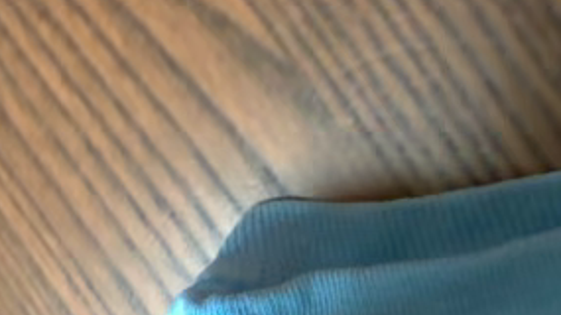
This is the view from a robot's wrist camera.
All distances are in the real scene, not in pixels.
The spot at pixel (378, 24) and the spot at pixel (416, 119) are 0.016 m apart.
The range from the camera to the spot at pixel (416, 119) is 0.106 m.
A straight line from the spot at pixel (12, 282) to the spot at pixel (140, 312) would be 0.040 m long.
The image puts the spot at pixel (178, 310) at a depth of 0.125 m.
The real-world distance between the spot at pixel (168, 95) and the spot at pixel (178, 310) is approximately 0.043 m.
